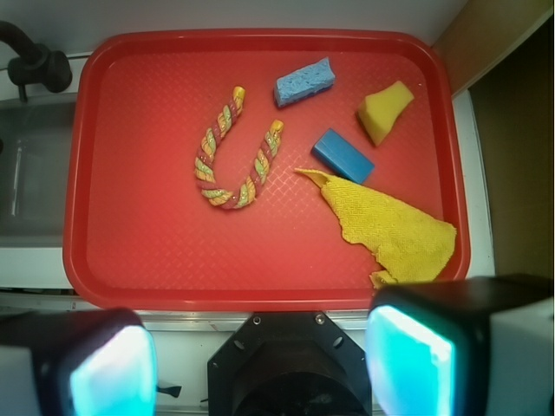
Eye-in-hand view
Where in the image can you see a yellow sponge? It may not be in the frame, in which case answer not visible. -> 384,110
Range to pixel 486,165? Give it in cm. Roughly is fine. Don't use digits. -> Twenty-nine centimetres
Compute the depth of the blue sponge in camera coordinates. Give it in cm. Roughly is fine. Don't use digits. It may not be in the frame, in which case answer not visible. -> Twenty-nine centimetres
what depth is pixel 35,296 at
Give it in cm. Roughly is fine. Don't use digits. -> Twenty-eight centimetres
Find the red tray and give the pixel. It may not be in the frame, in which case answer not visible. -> 156,276
